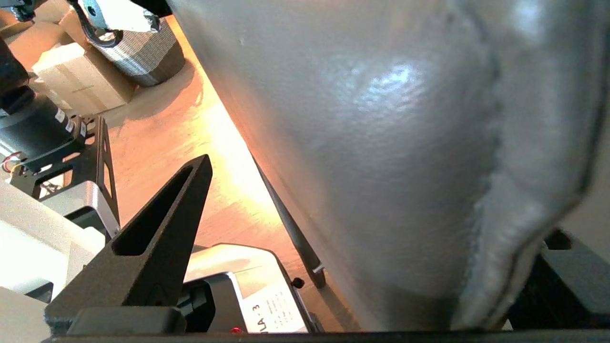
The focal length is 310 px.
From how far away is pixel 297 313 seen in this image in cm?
61.2

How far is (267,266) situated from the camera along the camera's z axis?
2.302ft

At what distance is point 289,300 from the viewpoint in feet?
2.10
